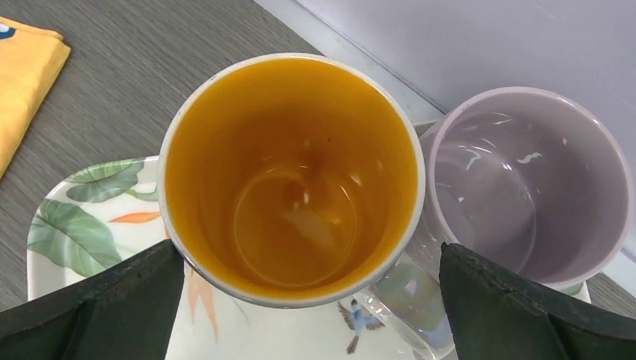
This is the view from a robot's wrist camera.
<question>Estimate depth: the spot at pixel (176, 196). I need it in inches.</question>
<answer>5.8 inches or so.</answer>
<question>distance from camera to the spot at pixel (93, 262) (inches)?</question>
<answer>The spot at pixel (93, 262) sits about 9.7 inches away.</answer>
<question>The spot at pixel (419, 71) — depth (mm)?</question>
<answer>About 279 millimeters from the camera.</answer>
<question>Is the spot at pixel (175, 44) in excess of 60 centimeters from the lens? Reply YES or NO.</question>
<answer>NO</answer>
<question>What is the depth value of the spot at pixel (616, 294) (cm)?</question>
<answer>Estimated at 25.6 centimeters.</answer>
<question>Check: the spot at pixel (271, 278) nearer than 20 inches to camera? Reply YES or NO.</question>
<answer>YES</answer>
